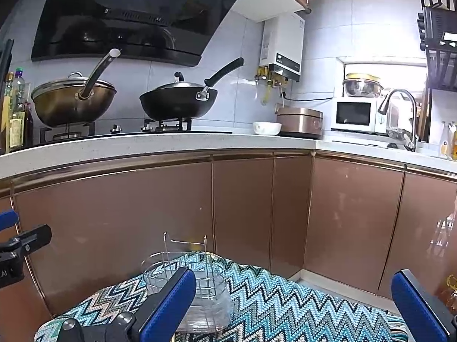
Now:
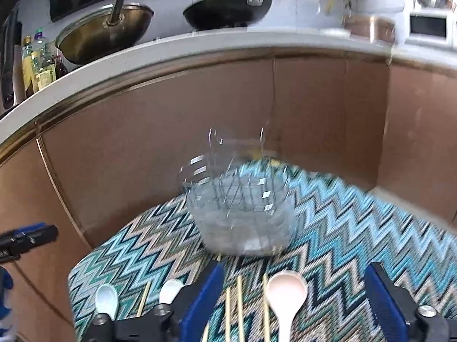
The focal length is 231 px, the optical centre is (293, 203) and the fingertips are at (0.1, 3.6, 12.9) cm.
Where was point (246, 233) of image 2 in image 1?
[195, 316]
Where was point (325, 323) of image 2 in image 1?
out of view
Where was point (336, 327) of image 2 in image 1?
out of view
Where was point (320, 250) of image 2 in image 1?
[254, 327]
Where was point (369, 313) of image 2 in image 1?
out of view
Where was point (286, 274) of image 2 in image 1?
out of view
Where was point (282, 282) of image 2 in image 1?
out of view
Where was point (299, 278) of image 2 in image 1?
out of view
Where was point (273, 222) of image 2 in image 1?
[216, 308]
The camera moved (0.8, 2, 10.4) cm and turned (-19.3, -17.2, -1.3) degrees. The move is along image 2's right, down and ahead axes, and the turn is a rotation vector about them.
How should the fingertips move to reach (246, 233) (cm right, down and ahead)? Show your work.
Same point in image 1: (195, 316)
Lens distortion: too large to triangulate
Estimated depth ≈ 30.3 cm
Right of the camera ≈ -6.4 cm
Down from the camera ≈ 4.0 cm
Offset = (right, down, depth) - fingertips = (-6.4, 4.0, 30.3) - (0.1, 3.6, 12.9) = (-6.5, 0.4, 17.4) cm
Would closing now pinch that exact spot? no
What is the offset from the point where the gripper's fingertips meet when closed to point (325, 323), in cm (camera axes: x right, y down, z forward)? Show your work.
Same point in image 1: out of view, so can't triangulate
Estimated depth ≈ 24.3 cm
Right of the camera ≈ 3.7 cm
Down from the camera ≈ 14.0 cm
Offset = (right, down, depth) - fingertips = (3.7, 14.0, 24.3) - (0.1, 3.6, 12.9) = (3.6, 10.4, 11.4) cm
Would closing now pinch that exact spot? no
